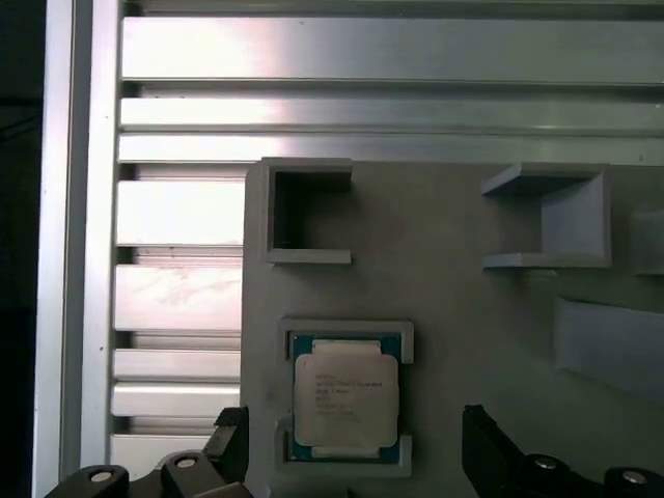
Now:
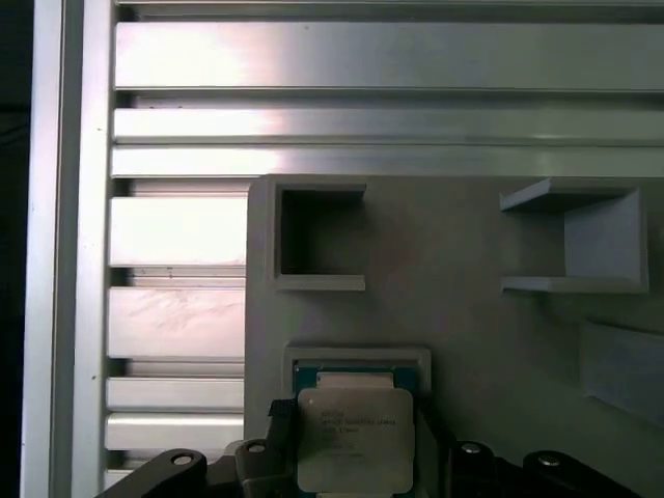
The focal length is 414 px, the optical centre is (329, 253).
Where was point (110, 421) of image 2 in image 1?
[116, 389]
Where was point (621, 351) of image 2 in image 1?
[590, 323]
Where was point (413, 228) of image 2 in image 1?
[400, 211]
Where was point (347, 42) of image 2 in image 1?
[339, 36]
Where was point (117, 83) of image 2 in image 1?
[124, 74]
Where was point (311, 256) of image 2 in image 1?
[305, 235]
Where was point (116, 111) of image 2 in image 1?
[123, 100]
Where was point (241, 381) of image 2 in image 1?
[238, 353]
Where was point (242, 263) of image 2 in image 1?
[239, 242]
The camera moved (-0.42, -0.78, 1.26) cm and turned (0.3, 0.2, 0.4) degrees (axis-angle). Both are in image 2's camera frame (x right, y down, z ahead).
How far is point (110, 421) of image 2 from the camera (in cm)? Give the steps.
In image 1: (116, 389)
Lens distortion: small
With the camera's turn undone = (116, 389) rotated by (-0.3, -0.2, -0.4) degrees = (115, 393)
Parallax in y = 393 - 421 = -28 px
Pixels from centre = 393 - 253 = 140 px
Depth = (focal length * move down - pixels from centre * move ahead) / parallax = (414 * (-0.78) - 140 * 1.26) / (-28) = (-322.92 - 176.4) / (-28) = -499.32 / (-28) = 17.8 cm
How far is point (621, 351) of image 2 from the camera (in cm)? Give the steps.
In image 1: (590, 323)
Lens distortion: small
With the camera's turn undone = (590, 323) rotated by (-0.3, -0.2, -0.4) degrees = (589, 323)
Parallax in x = 589 - 621 = -32 px
Pixels from centre = 589 - 329 = 260 px
Depth = (focal length * move right - pixels from centre * move ahead) / parallax = (414 * (-0.42) - 260 * 1.26) / (-32) = (-173.88 - 327.6) / (-32) = -501.48 / (-32) = 15.7 cm
